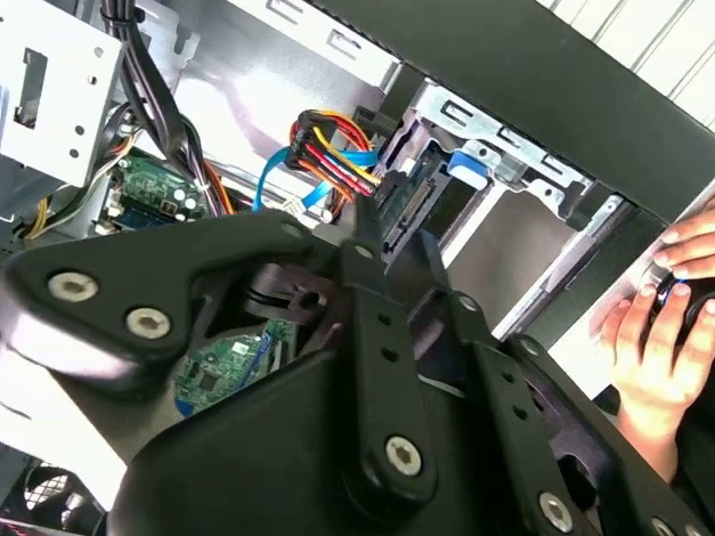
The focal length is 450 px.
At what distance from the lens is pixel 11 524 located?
0.30 meters

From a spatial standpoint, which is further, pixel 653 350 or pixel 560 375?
pixel 653 350

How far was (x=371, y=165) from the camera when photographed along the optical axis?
0.24 m

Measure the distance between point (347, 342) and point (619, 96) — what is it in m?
0.14

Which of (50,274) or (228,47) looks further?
(228,47)

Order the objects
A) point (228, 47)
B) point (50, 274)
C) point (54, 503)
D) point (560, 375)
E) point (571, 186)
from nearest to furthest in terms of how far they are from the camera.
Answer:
point (50, 274) < point (560, 375) < point (571, 186) < point (228, 47) < point (54, 503)

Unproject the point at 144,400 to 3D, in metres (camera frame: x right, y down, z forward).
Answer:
(-0.032, 0.020, 0.068)

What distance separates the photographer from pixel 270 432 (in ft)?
0.22

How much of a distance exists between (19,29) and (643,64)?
0.37m

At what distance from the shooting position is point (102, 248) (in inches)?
2.96

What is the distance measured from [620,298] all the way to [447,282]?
0.37m

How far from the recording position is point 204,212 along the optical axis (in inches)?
13.42

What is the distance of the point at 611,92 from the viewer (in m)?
0.16

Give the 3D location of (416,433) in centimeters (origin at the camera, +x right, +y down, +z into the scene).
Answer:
(0.9, 2.5, 6.9)

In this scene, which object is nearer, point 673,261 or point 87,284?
point 87,284

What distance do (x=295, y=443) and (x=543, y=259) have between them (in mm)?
205

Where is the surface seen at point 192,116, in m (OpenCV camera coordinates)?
(-0.119, -0.109, 0.322)

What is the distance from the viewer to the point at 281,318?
10.8 centimetres

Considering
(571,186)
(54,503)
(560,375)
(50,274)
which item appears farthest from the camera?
(54,503)

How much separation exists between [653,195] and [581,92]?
0.181ft

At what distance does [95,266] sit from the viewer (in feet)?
0.23

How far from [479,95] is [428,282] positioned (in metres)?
0.07

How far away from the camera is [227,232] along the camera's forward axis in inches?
3.80
